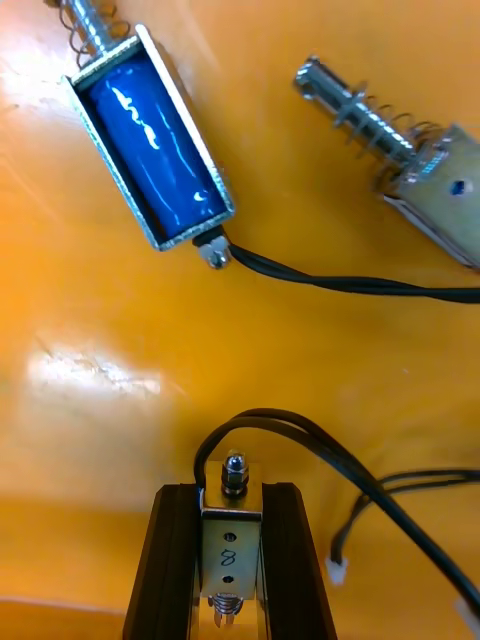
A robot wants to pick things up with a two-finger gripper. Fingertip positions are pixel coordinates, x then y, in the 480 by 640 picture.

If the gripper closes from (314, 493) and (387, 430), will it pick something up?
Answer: Yes

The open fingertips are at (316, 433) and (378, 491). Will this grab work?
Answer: No

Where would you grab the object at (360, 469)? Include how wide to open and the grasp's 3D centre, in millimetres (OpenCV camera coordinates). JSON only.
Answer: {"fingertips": [[286, 510], [439, 423]], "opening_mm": 49, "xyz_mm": [34, 43, 105]}

